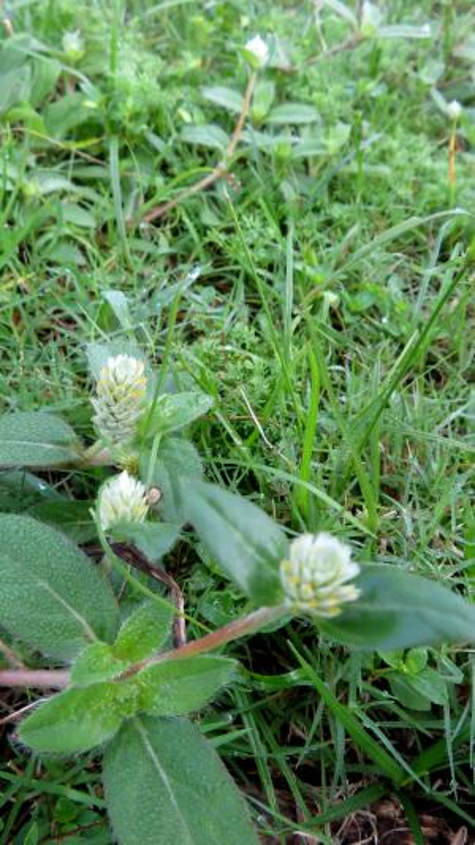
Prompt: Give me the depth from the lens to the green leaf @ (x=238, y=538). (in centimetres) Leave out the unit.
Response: 28.3

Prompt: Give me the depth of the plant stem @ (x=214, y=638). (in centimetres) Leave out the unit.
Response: 30.2

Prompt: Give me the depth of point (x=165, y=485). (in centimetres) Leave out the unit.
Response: 34.3

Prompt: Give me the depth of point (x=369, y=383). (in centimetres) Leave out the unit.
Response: 42.1

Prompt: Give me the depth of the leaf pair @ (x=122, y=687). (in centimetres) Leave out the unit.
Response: 31.5

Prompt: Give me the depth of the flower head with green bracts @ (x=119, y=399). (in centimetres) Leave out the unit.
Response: 33.9

